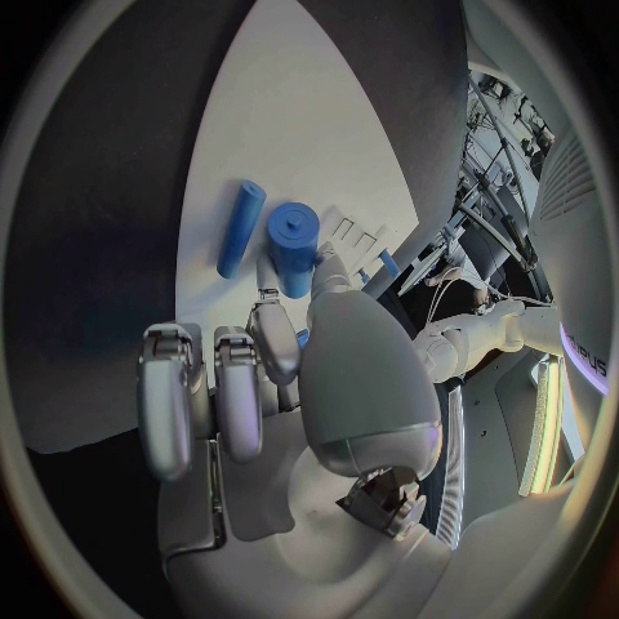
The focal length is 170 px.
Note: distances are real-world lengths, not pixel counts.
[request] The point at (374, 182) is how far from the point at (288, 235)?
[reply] approx. 4.1 inches
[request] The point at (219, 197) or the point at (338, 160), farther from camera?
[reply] the point at (338, 160)
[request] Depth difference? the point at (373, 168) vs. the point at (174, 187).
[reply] approx. 2.4 inches
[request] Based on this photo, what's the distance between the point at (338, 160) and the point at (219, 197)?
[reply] approx. 3.2 inches
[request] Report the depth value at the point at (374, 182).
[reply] approx. 5.5 inches
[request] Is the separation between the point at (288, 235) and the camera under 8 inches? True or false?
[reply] true
